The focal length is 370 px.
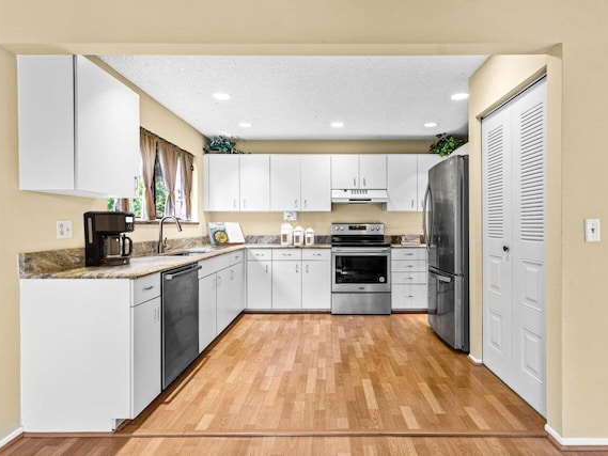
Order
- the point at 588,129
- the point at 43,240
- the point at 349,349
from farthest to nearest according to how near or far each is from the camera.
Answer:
the point at 349,349 → the point at 43,240 → the point at 588,129

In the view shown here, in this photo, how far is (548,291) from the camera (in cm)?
204

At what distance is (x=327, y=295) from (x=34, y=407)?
3.42 meters

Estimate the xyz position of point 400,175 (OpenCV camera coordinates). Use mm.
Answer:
(1380, -750, 5268)

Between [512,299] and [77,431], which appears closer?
[77,431]

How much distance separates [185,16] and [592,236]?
2.42 meters

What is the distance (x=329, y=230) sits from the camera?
5629 millimetres

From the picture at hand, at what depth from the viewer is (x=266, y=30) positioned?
193 centimetres

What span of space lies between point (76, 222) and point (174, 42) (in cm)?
148

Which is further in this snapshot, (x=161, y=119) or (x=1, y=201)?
(x=161, y=119)

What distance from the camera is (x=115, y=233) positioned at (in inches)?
105

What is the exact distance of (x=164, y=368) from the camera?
8.42ft

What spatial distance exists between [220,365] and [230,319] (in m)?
1.17

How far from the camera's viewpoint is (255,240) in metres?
5.62

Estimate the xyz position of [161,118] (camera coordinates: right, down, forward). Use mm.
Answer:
(-1526, -1185, 4026)

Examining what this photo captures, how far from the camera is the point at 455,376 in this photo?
2.86 metres

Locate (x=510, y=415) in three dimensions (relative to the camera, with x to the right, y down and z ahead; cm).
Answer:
(127, 115, 224)

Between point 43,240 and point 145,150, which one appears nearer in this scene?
point 43,240

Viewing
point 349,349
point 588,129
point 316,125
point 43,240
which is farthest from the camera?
point 316,125

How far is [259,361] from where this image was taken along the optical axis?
3.25m

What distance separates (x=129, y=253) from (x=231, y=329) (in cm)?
188

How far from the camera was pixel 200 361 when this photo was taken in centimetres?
326

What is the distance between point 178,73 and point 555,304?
3.17 m
